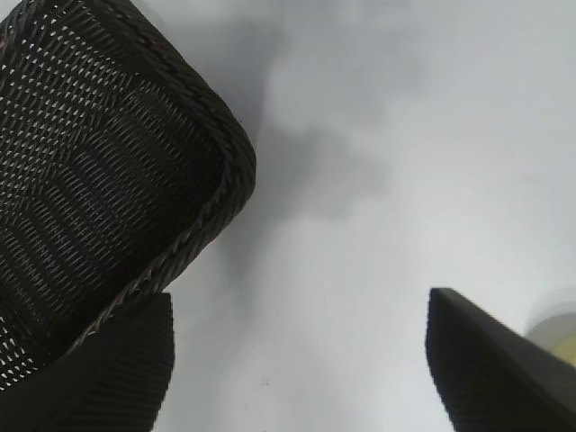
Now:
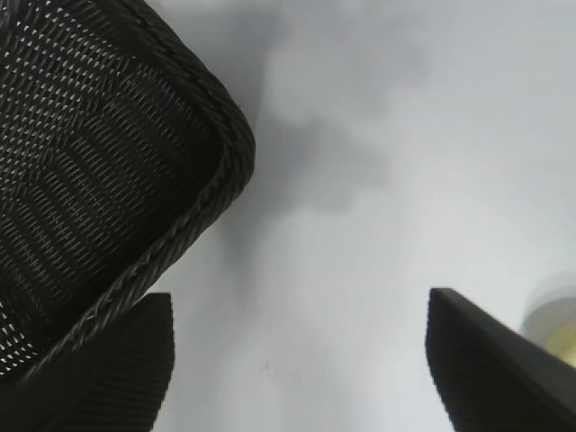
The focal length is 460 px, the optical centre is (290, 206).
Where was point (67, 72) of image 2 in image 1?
[72, 88]
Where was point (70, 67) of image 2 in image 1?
[74, 84]
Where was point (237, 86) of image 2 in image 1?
[238, 102]
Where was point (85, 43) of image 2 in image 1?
[90, 60]
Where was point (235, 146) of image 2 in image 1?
[236, 161]
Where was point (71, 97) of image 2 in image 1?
[75, 113]
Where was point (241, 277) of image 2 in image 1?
[242, 292]
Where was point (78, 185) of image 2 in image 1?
[81, 200]
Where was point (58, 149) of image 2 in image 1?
[61, 164]
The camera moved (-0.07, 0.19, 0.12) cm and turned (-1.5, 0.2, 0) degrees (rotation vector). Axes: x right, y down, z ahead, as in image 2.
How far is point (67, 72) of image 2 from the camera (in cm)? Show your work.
In image 1: (72, 88)
Lens distortion: small
With the camera's turn undone = (72, 88) rotated by (1.5, -0.2, 0) degrees = (68, 75)
Shift in y = 75 - 72 = 3 px, too small to triangulate
Depth by eye ~ 34.7 cm
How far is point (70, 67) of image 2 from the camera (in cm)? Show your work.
In image 1: (74, 84)
Lens distortion: small
With the camera's turn undone = (74, 84) rotated by (1.5, -0.2, 0) degrees = (70, 71)
Shift in y = 71 - 67 = 4 px, too small to triangulate
Depth by eye ~ 34.6 cm
